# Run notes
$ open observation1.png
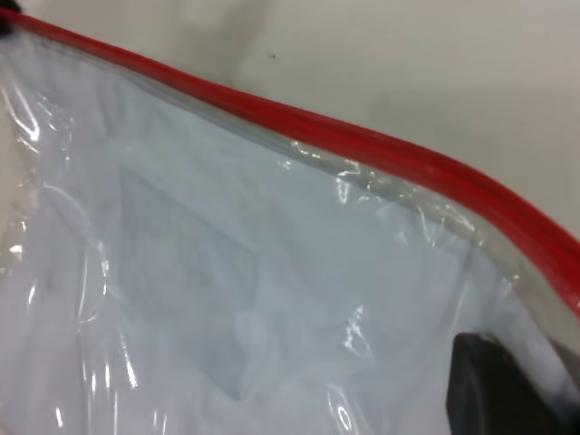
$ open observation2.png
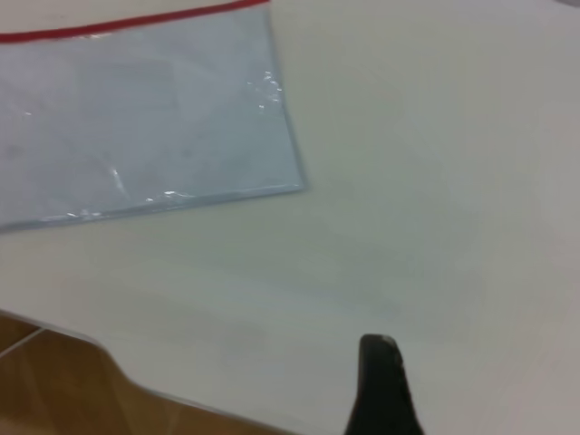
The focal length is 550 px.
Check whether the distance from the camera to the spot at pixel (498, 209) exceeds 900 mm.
No

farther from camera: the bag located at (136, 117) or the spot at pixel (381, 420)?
The bag located at (136, 117)

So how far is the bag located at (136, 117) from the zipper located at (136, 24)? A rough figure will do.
124 mm

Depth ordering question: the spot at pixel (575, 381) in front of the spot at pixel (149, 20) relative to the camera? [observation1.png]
Yes

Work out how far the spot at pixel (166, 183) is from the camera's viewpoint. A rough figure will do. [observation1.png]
328 mm

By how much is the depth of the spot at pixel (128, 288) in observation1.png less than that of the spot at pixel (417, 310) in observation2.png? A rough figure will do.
174 mm

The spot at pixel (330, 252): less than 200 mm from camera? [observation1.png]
No

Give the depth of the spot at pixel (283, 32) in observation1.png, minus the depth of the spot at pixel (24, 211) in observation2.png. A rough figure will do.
-186 mm

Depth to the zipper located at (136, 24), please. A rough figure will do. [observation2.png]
602 mm

